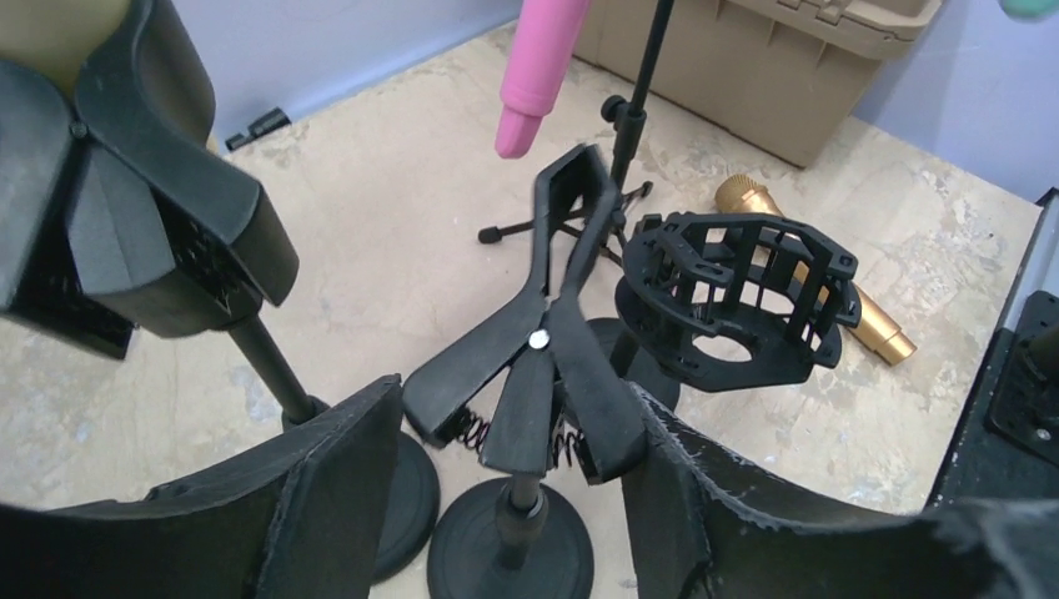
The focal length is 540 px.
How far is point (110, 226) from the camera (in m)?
0.10
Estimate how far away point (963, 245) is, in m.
0.58
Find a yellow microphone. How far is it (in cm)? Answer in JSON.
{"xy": [741, 196], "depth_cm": 53.2}
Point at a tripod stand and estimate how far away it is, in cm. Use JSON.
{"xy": [623, 112], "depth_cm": 39.8}
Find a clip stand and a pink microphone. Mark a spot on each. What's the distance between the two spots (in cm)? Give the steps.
Clip stand: at (520, 337), depth ~ 12.2 cm
Pink microphone: at (542, 63), depth ~ 28.2 cm
Difference across the image ~ 13.5 cm
Depth difference = 28.2 - 12.2 = 16.0 cm
Distance = sqrt(difference across the image**2 + depth difference**2) = sqrt(13.5**2 + 16.0**2) = 20.9 cm
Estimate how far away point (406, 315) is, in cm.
46.5
